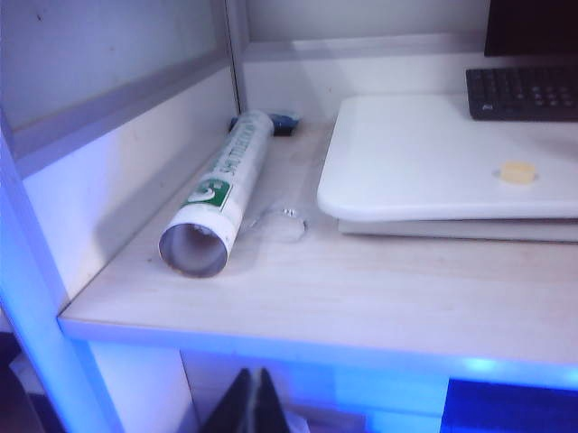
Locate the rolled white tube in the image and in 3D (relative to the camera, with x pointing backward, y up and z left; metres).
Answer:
[221, 193], at (-0.450, 0.027, 0.082)

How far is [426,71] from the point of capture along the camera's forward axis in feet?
2.61

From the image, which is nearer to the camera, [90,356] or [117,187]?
[90,356]

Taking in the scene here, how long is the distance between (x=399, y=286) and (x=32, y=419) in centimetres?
39.8

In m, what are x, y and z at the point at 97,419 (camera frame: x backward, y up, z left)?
(-0.452, -0.222, 0.219)

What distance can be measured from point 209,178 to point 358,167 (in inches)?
7.17

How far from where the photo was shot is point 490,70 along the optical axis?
724 millimetres

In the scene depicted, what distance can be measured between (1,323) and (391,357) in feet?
1.11

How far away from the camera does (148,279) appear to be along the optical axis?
1.407 ft

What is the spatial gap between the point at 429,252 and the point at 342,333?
0.15 m

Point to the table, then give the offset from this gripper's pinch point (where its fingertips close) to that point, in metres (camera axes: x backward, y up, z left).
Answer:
[361, 299], offset (-0.291, -0.039, -0.070)

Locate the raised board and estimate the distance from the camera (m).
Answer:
(415, 162), 0.514 m

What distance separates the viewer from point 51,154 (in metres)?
0.38

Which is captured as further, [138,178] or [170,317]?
[138,178]

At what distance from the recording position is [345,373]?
1.968 feet

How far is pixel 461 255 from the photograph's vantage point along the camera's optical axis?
17.10 inches

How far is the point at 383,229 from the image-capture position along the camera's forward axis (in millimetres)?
460

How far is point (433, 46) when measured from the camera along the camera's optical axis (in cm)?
77.4

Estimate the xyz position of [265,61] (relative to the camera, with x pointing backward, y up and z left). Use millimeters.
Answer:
(-850, 323, 65)
